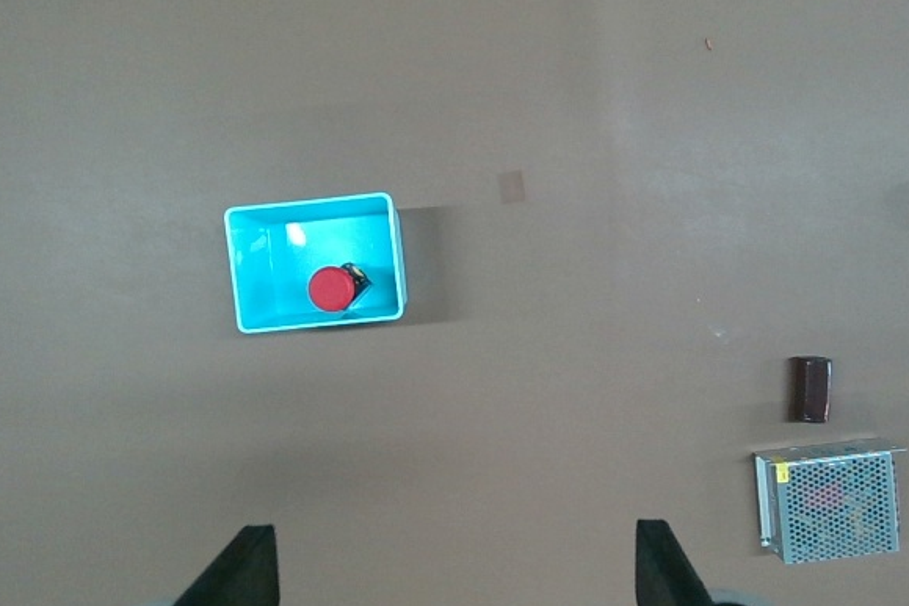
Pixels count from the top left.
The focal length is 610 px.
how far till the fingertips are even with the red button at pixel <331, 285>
Approximately 35.4 cm
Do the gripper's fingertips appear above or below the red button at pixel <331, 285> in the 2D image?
Below
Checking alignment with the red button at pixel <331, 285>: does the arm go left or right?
Left
